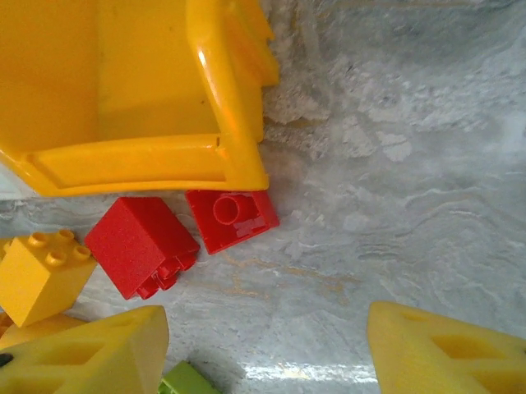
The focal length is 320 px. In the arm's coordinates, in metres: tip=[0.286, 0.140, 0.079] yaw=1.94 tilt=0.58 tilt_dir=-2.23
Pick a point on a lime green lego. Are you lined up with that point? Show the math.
Lime green lego: pixel (183, 379)
Spot straight below the gripper: (311, 275)
Offset right in the image: about -0.062 m
Offset up in the image: about -0.052 m
Image right, in the arm's axes = (cos(yaw), sin(yaw)) = (cos(1.94), sin(1.94)) = (-0.361, 0.933)
Image up, in the arm's axes = (-sin(yaw), cos(yaw)) = (-0.933, -0.361)
Move = offset right * image right + offset up * image up = -0.062 * (-0.361, 0.933) + (-0.052) * (-0.933, -0.361) = (0.071, -0.039) m
New position = tip + move = (0.286, 0.140) + (0.071, -0.039) = (0.357, 0.101) m
Distance to move = sqrt(0.071^2 + (-0.039)^2) = 0.081 m
Lined up (within 0.02 m)? 0.081 >= 0.02, so no
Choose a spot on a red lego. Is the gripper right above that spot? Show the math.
Red lego: pixel (140, 242)
Spot straight below the gripper: (311, 275)
Offset right in the image: about -0.072 m
Offset up in the image: about 0.018 m
Image right, in the arm's axes = (cos(yaw), sin(yaw)) = (cos(1.94), sin(1.94)) = (-0.361, 0.933)
Image up, in the arm's axes = (-sin(yaw), cos(yaw)) = (-0.933, -0.361)
Move = offset right * image right + offset up * image up = -0.072 * (-0.361, 0.933) + 0.018 * (-0.933, -0.361) = (0.009, -0.074) m
New position = tip + move = (0.286, 0.140) + (0.009, -0.074) = (0.295, 0.066) m
Distance to move = sqrt(0.009^2 + (-0.074)^2) = 0.075 m
Lined up (within 0.02 m)? 0.075 >= 0.02, so no
